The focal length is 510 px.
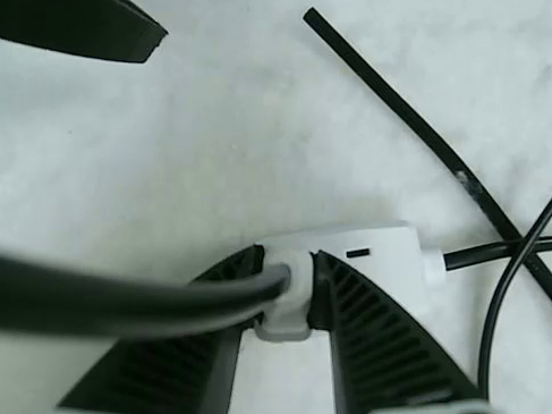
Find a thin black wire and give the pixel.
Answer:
[549, 245]

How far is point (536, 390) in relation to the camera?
0.152m

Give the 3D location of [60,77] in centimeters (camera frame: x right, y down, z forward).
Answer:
(-7.5, -4.5, 18.5)

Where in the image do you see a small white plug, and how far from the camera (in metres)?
(296,311), 0.127 metres

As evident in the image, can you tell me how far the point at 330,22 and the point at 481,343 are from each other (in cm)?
11.9

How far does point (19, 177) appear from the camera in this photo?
17.9cm

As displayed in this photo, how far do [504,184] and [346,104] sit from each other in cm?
6.0

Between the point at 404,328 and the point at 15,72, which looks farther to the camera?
the point at 15,72

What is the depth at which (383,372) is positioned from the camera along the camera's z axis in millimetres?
90

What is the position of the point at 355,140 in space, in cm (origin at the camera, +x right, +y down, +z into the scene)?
(2.7, -2.3, 17.2)

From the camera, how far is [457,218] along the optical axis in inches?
6.48

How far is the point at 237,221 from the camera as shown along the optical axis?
170mm

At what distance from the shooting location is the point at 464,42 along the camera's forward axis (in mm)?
176

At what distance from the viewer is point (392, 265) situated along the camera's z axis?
14.5 centimetres

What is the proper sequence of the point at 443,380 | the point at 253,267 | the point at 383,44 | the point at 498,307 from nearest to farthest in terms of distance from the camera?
the point at 443,380, the point at 253,267, the point at 498,307, the point at 383,44

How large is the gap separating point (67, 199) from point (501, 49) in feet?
0.516

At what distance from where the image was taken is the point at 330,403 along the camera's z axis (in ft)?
0.515

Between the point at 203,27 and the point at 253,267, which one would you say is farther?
the point at 203,27

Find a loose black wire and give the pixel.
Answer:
(426, 134)

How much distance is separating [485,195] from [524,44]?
58 millimetres
